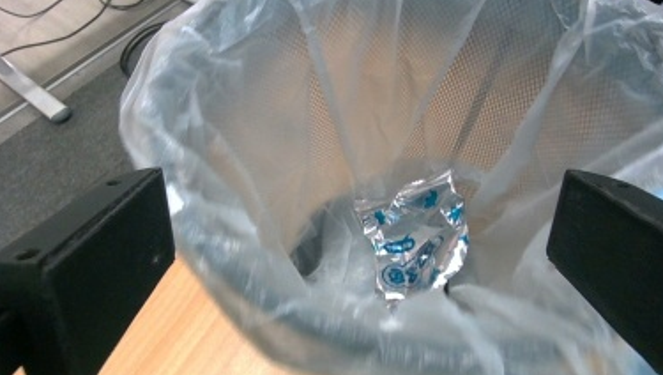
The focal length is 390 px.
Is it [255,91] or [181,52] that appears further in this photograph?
[255,91]

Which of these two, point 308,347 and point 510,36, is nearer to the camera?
point 308,347

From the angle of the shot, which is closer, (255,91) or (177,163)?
(177,163)

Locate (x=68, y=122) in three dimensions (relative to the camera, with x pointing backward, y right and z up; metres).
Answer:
(-1.365, -0.936, 0.229)

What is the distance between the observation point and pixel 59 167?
4.156ft

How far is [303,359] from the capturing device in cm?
11.1

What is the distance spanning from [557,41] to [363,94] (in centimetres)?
13.3

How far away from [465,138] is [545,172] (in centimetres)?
7.0

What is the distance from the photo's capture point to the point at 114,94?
1427mm

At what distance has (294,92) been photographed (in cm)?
26.3

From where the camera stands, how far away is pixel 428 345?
0.10 meters

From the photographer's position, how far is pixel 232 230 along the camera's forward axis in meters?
0.13

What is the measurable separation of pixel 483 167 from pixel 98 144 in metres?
1.36

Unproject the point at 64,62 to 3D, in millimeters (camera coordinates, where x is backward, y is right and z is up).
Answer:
(-1530, -1064, 497)

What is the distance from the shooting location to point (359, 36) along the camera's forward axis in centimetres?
26.3

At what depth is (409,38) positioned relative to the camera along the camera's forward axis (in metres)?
0.27

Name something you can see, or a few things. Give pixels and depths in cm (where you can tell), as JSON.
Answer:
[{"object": "crumpled silver wrapper", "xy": [416, 241], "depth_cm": 36.4}, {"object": "clear plastic liner", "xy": [253, 108]}]

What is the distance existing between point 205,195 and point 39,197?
54.29 inches
